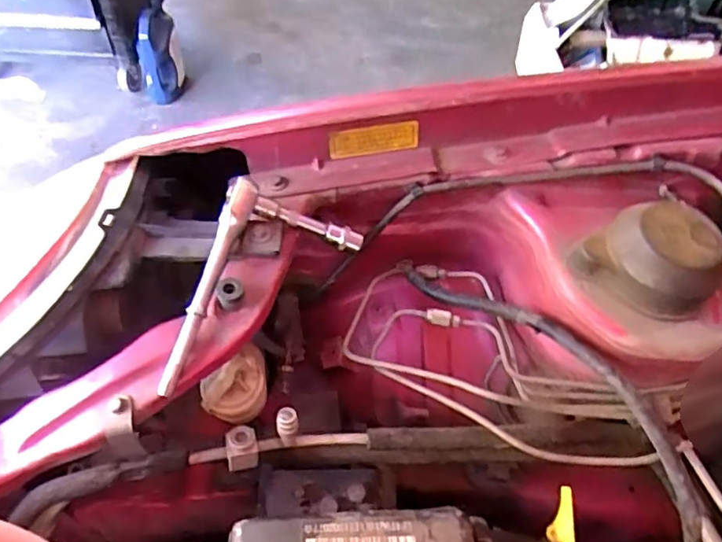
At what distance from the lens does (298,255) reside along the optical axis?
56.9 centimetres

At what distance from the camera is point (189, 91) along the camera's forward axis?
211.1cm

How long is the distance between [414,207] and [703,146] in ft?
0.810

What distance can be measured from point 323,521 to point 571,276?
0.267m

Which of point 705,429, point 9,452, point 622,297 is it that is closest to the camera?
point 9,452

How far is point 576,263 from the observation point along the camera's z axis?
0.481m

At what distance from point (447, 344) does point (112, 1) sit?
5.123 feet

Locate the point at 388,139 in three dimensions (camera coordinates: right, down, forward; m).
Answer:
(0.024, -0.114, 0.507)

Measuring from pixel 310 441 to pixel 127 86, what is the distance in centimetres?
184.4

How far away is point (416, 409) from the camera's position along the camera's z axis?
1.824 ft

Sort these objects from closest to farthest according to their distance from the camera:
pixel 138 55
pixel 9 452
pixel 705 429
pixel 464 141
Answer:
pixel 9 452 → pixel 464 141 → pixel 705 429 → pixel 138 55

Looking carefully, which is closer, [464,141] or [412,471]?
[464,141]

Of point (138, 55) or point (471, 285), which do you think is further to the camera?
point (138, 55)

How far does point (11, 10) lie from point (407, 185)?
1.689m

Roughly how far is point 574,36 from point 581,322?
1584mm

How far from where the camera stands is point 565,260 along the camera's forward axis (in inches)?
19.29

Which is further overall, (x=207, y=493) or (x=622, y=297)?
(x=207, y=493)

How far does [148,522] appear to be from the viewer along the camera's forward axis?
2.111ft

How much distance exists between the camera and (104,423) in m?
0.409

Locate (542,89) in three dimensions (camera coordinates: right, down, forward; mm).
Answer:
(150, -151, 488)

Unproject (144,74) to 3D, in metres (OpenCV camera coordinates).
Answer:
(-0.740, -0.671, 1.947)

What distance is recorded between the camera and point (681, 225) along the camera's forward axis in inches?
17.90

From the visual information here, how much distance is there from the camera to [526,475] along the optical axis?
606mm
